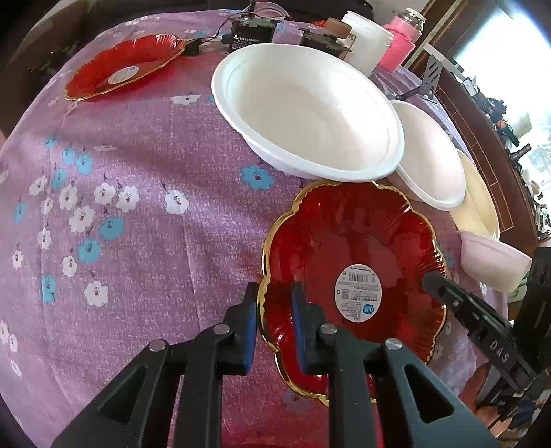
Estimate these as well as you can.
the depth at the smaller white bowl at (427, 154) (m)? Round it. About 0.19 metres
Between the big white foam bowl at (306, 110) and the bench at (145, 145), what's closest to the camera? The bench
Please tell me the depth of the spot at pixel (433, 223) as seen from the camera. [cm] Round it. About 19 centimetres
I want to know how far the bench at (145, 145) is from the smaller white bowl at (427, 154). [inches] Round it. About 11 inches
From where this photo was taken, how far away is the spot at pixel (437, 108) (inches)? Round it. About 13 inches
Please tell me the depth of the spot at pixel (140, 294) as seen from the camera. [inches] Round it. About 4 inches
